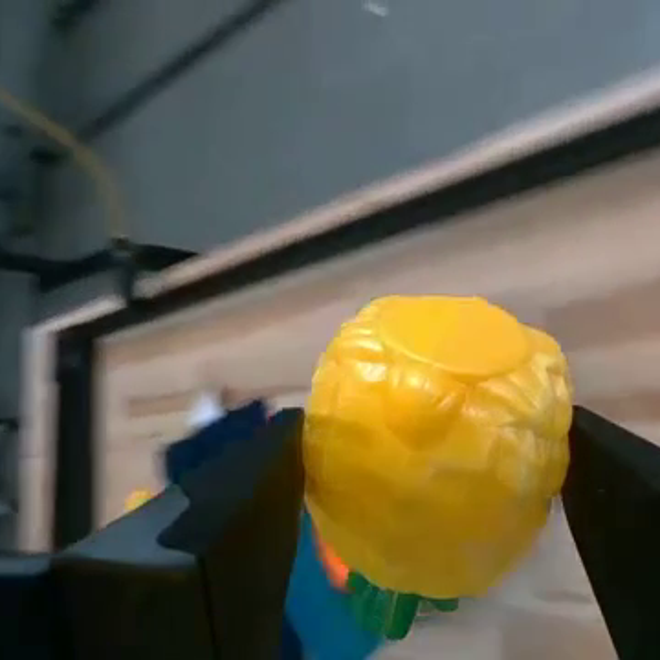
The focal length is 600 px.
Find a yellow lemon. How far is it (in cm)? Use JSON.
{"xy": [437, 440], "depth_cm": 8.4}
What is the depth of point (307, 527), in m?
0.398
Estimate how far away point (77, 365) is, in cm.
67.4
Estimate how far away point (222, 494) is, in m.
0.072
